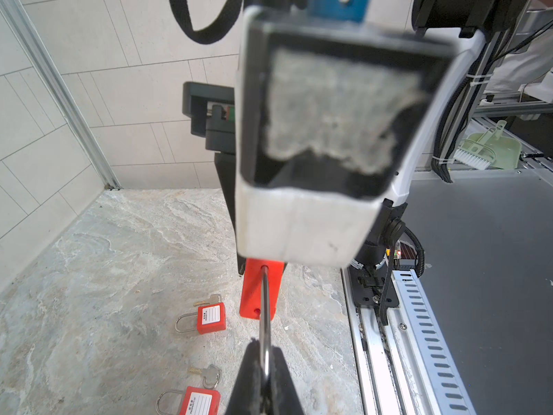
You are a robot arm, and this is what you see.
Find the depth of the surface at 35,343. 371 mm
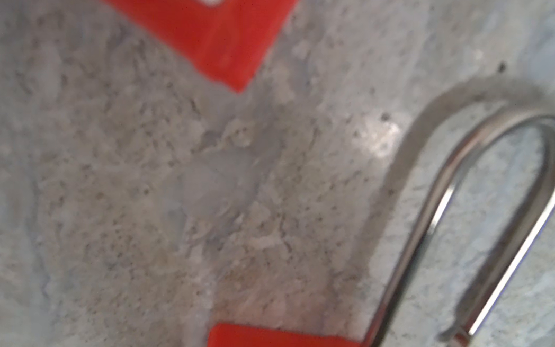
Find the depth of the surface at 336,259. 76 mm
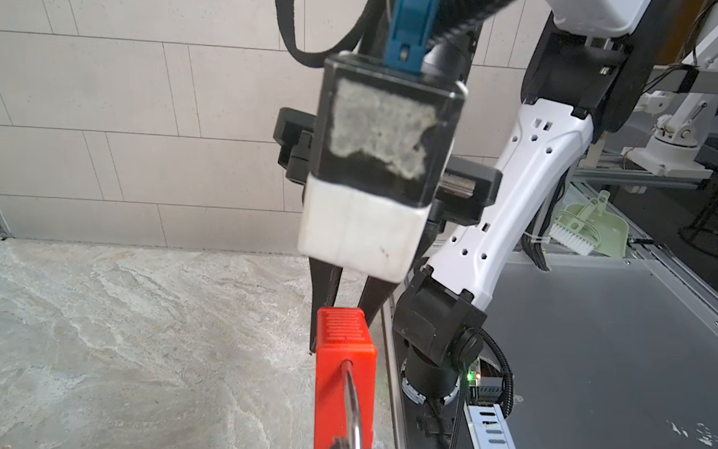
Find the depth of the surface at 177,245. 730 mm
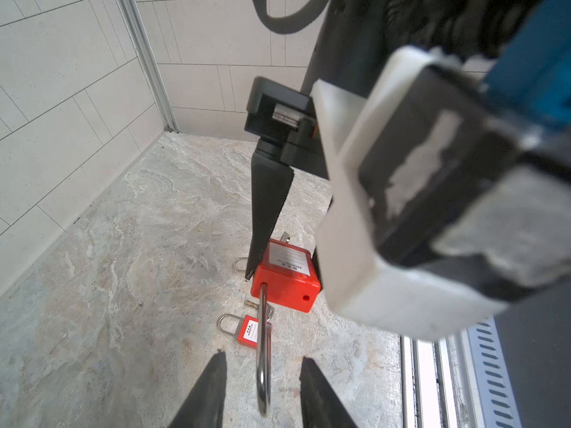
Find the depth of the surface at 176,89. 756 mm
